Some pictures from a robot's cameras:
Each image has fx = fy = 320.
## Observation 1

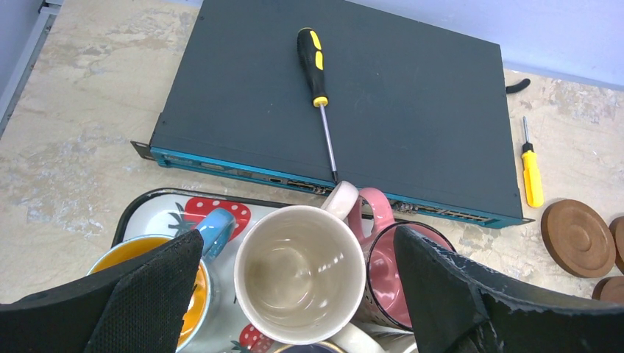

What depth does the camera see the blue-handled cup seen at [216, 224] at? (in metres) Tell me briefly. Depth: 0.255 m.
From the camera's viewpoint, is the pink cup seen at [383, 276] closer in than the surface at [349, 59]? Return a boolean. true
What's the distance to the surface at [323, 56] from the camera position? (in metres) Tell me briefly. Depth: 0.407 m.
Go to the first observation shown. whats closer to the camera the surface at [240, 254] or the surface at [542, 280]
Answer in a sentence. It's the surface at [240, 254].
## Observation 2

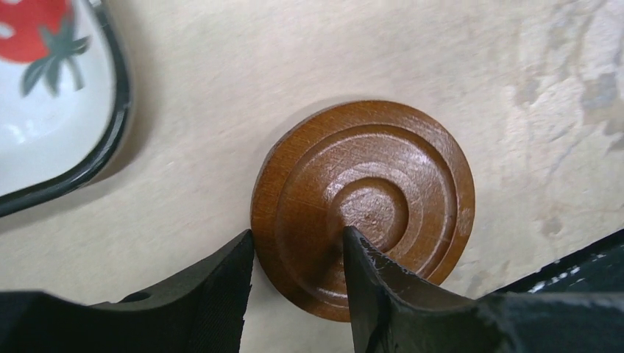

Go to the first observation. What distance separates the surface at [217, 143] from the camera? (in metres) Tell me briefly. Looks like 0.338 m.
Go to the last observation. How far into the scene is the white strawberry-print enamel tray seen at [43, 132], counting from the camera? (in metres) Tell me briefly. Roughly 0.121 m.
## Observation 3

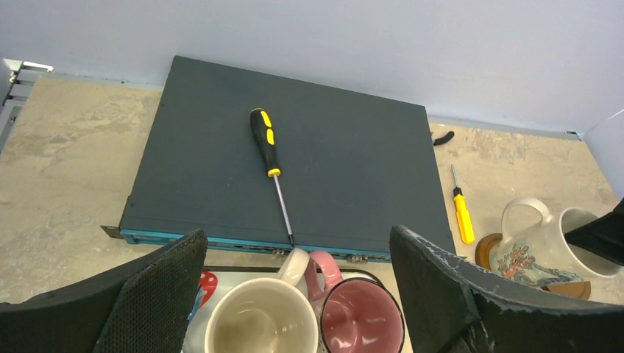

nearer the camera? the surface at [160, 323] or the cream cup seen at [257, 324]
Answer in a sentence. I'd say the surface at [160, 323].
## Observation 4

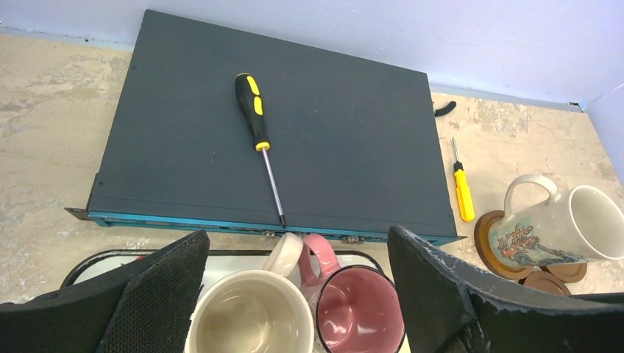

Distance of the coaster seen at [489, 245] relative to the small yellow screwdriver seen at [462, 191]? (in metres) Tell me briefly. Around 0.092 m, point to point.
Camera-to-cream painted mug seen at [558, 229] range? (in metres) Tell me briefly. Close to 0.377 m.
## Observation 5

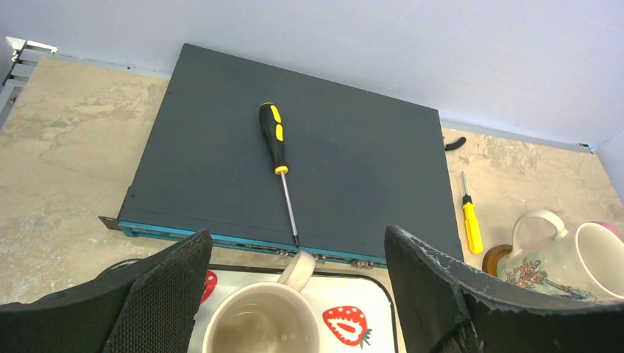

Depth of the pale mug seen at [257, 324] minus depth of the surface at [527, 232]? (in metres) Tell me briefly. Estimated -0.177 m.
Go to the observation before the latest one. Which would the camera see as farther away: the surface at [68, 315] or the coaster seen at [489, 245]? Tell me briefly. The coaster seen at [489, 245].
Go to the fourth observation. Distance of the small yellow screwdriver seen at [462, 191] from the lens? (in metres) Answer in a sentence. I'd say 0.505 m.
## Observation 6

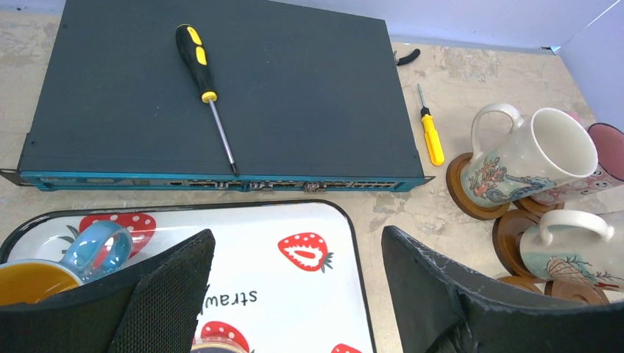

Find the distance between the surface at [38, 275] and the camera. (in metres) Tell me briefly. 0.225 m or so.
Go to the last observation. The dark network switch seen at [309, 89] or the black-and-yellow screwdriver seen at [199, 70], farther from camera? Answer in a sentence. That's the dark network switch.
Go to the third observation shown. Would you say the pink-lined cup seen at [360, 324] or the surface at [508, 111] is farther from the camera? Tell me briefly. The surface at [508, 111].
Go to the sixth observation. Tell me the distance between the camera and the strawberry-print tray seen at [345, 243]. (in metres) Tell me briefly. Around 0.389 m.
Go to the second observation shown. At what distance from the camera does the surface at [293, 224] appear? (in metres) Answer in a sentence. Its depth is about 0.144 m.
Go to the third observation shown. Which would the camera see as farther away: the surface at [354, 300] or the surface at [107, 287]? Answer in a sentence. The surface at [354, 300] lies farther out.
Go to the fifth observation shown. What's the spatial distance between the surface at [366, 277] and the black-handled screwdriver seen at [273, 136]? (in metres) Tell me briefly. Close to 0.223 m.
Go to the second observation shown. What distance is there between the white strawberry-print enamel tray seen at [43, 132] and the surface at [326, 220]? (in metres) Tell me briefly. Somewhere around 0.119 m.
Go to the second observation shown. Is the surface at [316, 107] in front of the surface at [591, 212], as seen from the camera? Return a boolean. true
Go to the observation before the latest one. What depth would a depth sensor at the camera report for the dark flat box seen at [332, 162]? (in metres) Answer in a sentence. I'd estimate 0.452 m.
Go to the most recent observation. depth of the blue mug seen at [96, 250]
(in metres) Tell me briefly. Approximately 0.235 m.
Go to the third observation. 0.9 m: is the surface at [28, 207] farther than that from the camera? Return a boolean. false
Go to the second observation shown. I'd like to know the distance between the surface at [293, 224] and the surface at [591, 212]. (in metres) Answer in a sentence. My estimate is 0.179 m.
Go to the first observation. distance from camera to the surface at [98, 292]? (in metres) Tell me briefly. 0.076 m.
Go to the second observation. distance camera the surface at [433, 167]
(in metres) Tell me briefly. Around 0.149 m.
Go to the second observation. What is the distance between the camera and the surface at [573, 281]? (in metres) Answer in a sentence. It's roughly 0.190 m from the lens.
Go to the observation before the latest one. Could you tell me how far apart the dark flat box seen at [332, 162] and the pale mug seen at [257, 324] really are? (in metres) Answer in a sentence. They're about 0.230 m apart.
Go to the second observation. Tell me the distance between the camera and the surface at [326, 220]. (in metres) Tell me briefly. 0.146 m or so.
